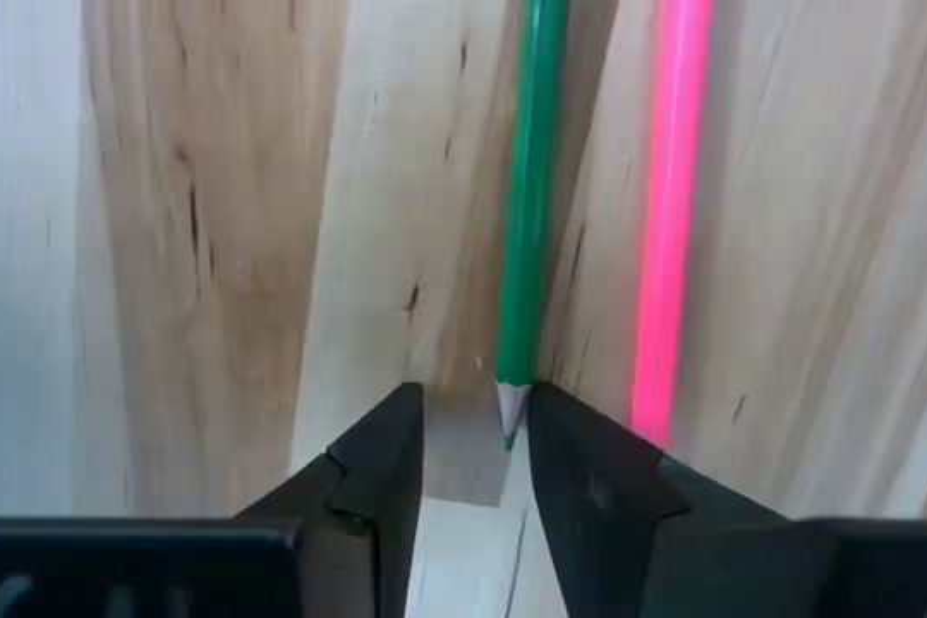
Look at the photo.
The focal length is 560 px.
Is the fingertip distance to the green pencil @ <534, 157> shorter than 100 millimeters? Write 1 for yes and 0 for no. 1
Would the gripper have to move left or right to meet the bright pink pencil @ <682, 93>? right
